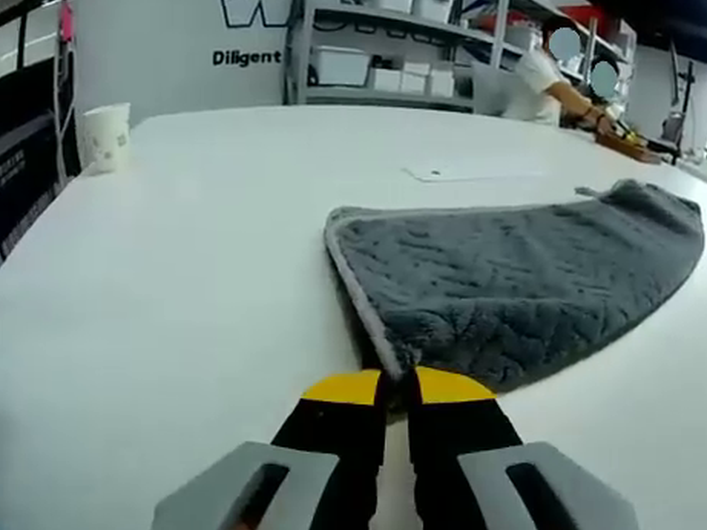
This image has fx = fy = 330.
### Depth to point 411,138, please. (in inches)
21.9 in.

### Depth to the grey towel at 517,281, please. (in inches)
7.4 in.

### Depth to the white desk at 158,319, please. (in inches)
6.1 in.

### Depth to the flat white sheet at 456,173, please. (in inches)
15.4 in.

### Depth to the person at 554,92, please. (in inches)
46.4 in.

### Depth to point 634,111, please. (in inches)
143.7 in.

